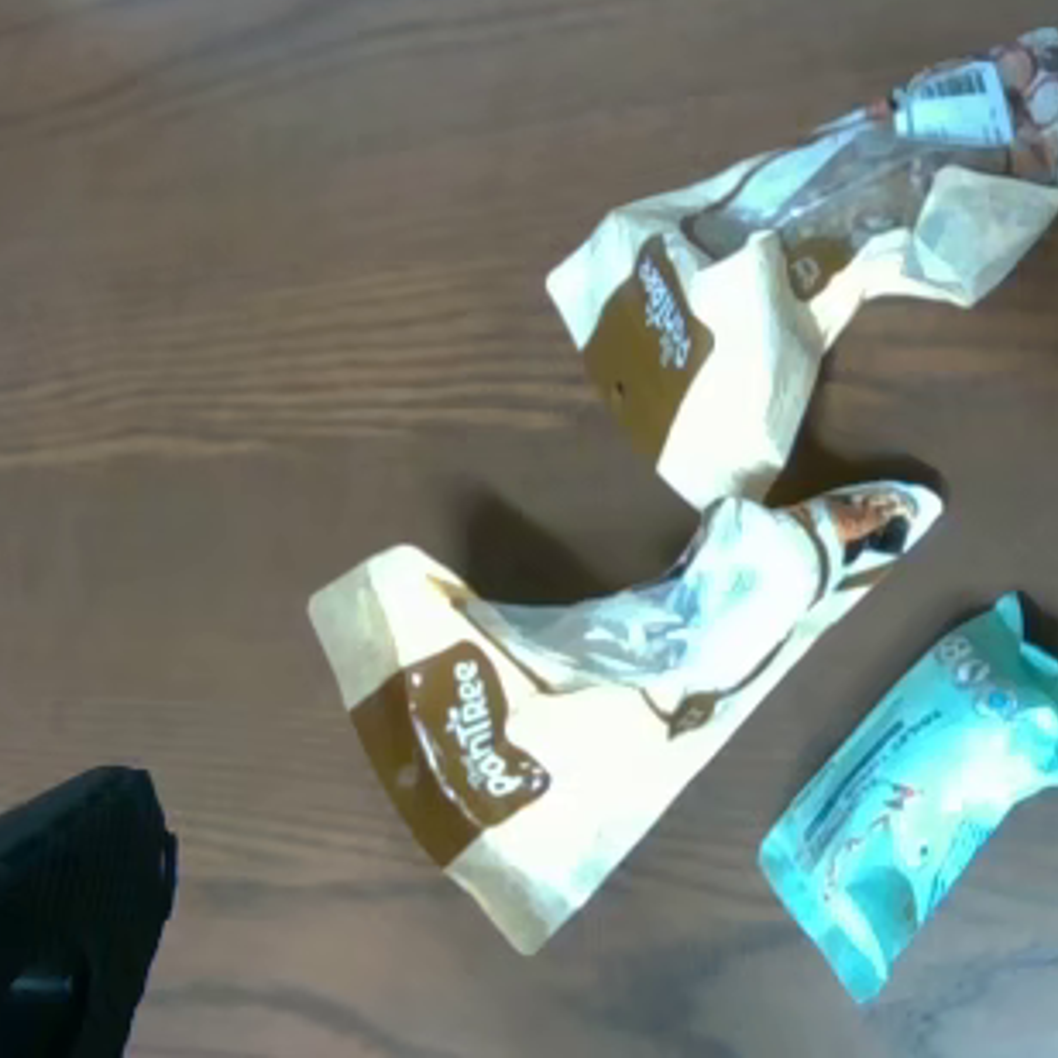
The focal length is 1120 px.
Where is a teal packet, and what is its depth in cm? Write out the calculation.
Position in the image: (966, 743)
Opposite edges: (806, 928), (1050, 653)
Size in pixels = √((1050 - 806)² + (928 - 653)²) = 368 px
Real size ≈ 11.5 cm
Distance from the camera = focal length · real size / size in pixels = 1120 · 11.5 / 368 = 35.0 cm
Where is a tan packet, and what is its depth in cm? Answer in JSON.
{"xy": [712, 286], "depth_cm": 38.9}
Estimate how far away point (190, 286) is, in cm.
56.4
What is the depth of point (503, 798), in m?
0.402
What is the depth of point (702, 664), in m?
0.384
